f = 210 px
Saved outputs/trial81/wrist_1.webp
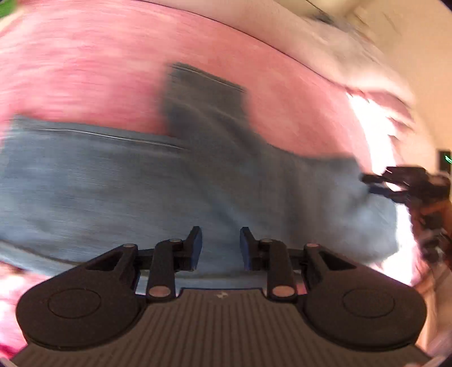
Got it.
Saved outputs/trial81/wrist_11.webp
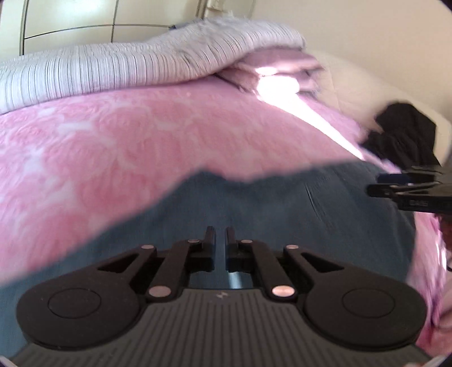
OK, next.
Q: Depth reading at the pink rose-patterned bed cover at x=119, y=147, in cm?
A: Approx. 29.3 centimetres.
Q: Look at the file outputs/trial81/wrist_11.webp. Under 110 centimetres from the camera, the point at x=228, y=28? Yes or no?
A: Yes.
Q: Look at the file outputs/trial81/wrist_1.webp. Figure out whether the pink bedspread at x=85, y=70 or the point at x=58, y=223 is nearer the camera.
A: The point at x=58, y=223.
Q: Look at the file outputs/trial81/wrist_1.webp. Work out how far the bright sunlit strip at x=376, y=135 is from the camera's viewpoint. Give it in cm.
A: Approx. 68.0 centimetres.
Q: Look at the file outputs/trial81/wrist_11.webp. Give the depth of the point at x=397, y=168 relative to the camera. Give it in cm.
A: Approx. 44.5 centimetres.
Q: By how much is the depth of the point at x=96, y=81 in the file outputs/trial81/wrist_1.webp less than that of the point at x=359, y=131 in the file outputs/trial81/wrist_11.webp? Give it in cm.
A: 39.9 centimetres.
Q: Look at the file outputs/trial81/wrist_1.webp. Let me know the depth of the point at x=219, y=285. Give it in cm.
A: Approx. 19.8 centimetres.
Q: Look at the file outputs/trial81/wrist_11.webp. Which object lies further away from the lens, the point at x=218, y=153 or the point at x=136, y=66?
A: The point at x=136, y=66.
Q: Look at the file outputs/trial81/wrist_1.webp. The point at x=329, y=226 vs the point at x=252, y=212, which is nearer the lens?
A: The point at x=252, y=212.
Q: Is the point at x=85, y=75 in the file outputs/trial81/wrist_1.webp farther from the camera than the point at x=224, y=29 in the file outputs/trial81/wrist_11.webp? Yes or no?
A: No.
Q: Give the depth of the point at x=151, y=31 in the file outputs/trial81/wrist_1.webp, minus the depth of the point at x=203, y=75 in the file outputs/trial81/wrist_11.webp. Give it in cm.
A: -29.7 centimetres.
